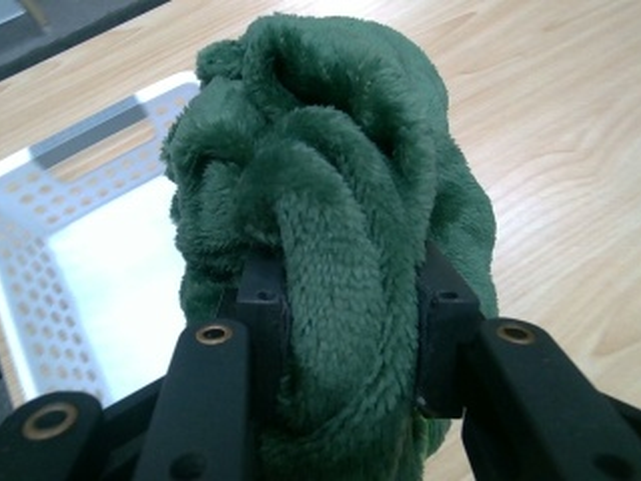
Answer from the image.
farther item, the spot at <61, 405> vs the spot at <179, 35>: The spot at <179, 35>.
the spot at <15, 331> camera range: 225 mm.
farther-by the spot at <29, 191> vs the spot at <1, 291>: 53 mm.
nearer the camera, the spot at <381, 91> or the spot at <137, 285>: The spot at <381, 91>.
3D dist the spot at <61, 405> to the spot at <179, 35>: 427 mm.
